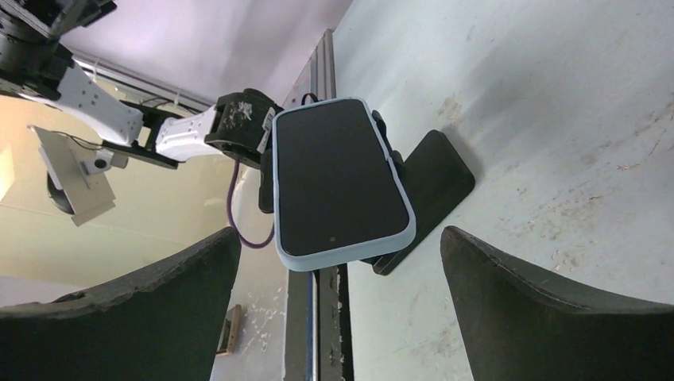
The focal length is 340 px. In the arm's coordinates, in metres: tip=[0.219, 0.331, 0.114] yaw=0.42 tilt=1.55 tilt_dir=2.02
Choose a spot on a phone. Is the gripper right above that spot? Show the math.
Phone: at (338, 178)
Spot straight below the gripper: (499, 281)
Offset right in the image: about -0.027 m
Offset up in the image: about 0.056 m
Image right, in the arm's axes = (cos(yaw), sin(yaw)) = (cos(0.42), sin(0.42)) = (0.913, 0.408)
Image up, in the arm's axes = (-sin(yaw), cos(yaw)) = (-0.408, 0.913)
Move = offset right * image right + offset up * image up = -0.027 * (0.913, 0.408) + 0.056 * (-0.408, 0.913) = (-0.047, 0.040) m
New position = tip + move = (0.219, 0.331) + (-0.047, 0.040) = (0.172, 0.371) m
Length of the move = sqrt((-0.047)^2 + 0.040^2) = 0.062 m
Lined up (within 0.02 m)? 0.062 >= 0.02, so no
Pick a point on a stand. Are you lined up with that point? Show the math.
Stand: at (435, 168)
Spot straight below the gripper: (499, 281)
Offset right in the image: about -0.018 m
Offset up in the image: about 0.095 m
Image right, in the arm's axes = (cos(yaw), sin(yaw)) = (cos(0.42), sin(0.42)) = (0.913, 0.408)
Image up, in the arm's axes = (-sin(yaw), cos(yaw)) = (-0.408, 0.913)
Move = offset right * image right + offset up * image up = -0.018 * (0.913, 0.408) + 0.095 * (-0.408, 0.913) = (-0.055, 0.079) m
New position = tip + move = (0.219, 0.331) + (-0.055, 0.079) = (0.164, 0.410) m
Length of the move = sqrt((-0.055)^2 + 0.079^2) = 0.096 m
Lined up (within 0.02 m)? 0.096 >= 0.02, so no
